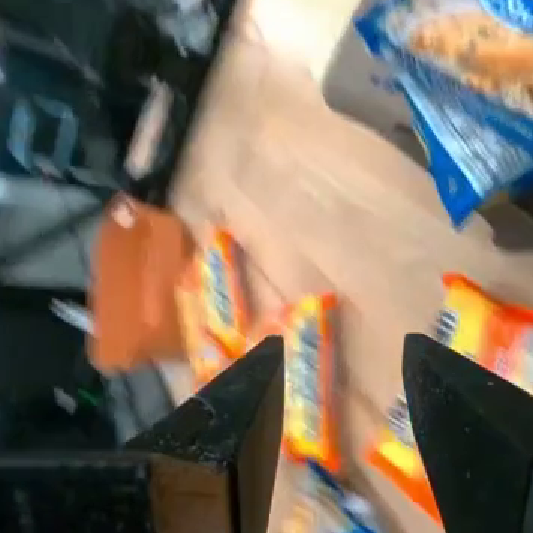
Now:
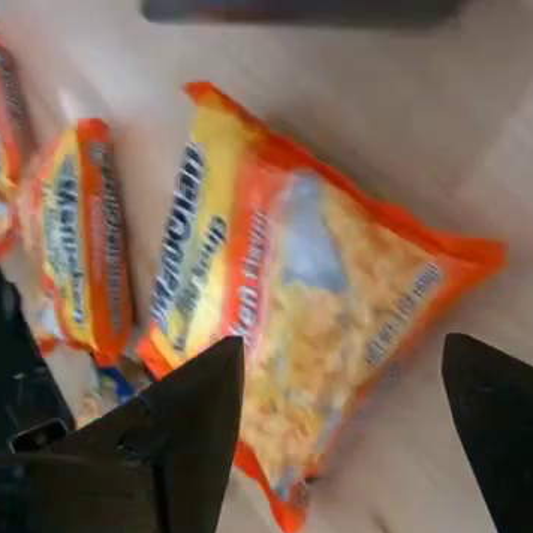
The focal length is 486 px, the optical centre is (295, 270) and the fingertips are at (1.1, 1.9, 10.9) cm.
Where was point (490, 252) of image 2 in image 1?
out of view
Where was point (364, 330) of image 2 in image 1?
out of view
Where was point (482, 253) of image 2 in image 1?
out of view
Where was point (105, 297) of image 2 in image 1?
[332, 418]
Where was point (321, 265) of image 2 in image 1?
out of view
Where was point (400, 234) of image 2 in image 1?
out of view
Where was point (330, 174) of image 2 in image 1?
out of view
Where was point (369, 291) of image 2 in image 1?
out of view
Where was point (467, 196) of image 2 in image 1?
out of view
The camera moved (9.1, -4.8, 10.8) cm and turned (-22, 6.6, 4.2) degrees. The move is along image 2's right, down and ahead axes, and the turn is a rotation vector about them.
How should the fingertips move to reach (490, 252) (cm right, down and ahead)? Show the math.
In image 1: out of view, so can't triangulate
Depth ≈ 12.1 cm
Right of the camera = (x - centre x) · depth / focal length = (490 - 295) · 12.1 / 486 = 4.9 cm
Down from the camera = (y - centre y) · depth / focal length = (252 - 270) · 12.1 / 486 = -0.4 cm
Offset = (right, down, depth) - fingertips = (4.9, -0.4, 12.1) - (1.1, 1.9, 10.9) = (3.8, -2.3, 1.2) cm
Between the fingers? no
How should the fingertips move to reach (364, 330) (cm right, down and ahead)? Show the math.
In image 1: out of view, so can't triangulate
Depth ≈ 13.6 cm
Right of the camera = (x - centre x) · depth / focal length = (364 - 295) · 13.6 / 486 = 1.9 cm
Down from the camera = (y - centre y) · depth / focal length = (330 - 270) · 13.6 / 486 = 1.7 cm
Offset = (right, down, depth) - fingertips = (1.9, 1.7, 13.6) - (1.1, 1.9, 10.9) = (0.8, -0.2, 2.7) cm
Between the fingers? no
